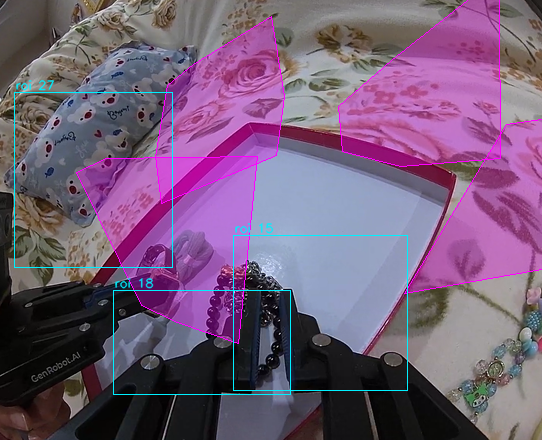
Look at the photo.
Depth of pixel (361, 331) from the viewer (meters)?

0.11

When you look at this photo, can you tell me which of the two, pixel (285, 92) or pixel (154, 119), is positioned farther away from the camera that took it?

pixel (154, 119)

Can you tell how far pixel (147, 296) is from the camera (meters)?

0.14

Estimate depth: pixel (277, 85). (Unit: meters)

0.39

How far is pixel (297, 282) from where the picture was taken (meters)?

0.14

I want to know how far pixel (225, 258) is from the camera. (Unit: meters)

0.18

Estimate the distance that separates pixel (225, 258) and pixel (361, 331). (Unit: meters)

0.11

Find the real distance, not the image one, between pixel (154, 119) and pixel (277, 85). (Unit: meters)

0.35

